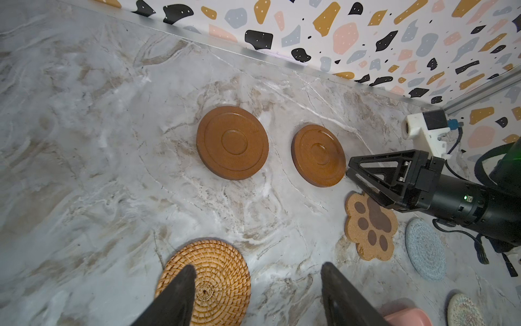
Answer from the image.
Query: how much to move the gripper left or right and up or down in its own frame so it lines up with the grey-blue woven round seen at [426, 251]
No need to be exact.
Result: 33 centimetres to the right / 21 centimetres down
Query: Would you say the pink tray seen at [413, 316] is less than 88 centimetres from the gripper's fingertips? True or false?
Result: true
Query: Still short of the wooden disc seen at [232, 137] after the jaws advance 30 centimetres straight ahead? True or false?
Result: false
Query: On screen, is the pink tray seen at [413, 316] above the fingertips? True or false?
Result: false
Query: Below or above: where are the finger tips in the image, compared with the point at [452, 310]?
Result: above
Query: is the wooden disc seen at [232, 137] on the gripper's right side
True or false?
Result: false
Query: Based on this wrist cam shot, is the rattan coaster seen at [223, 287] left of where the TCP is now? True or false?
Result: true
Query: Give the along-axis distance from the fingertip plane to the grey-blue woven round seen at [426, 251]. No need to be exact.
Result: 19 centimetres
